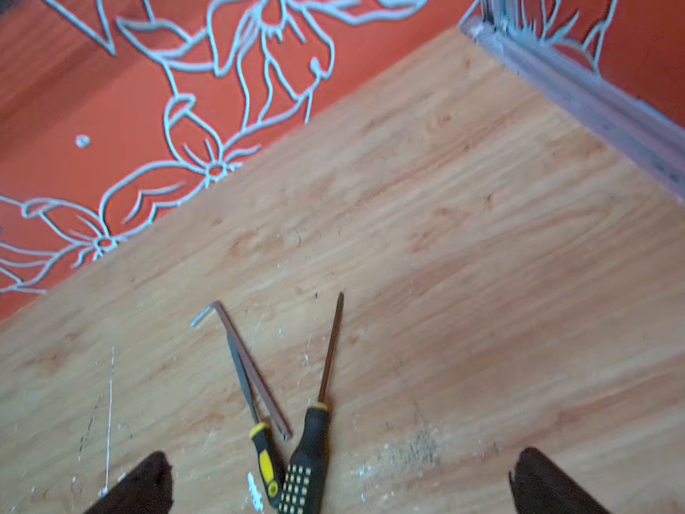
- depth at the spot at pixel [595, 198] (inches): 11
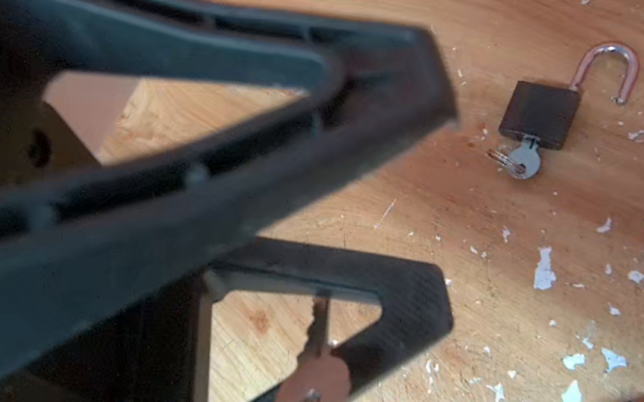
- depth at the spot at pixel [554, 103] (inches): 10
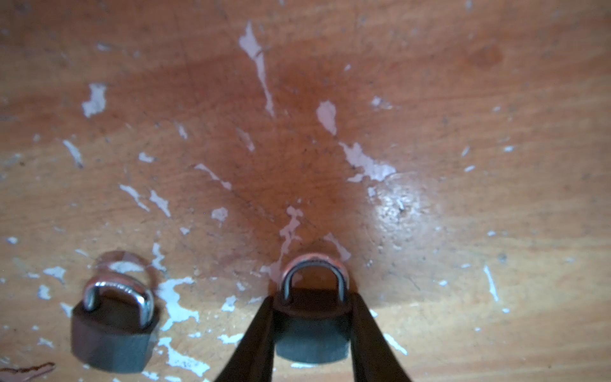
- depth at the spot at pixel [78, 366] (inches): 5
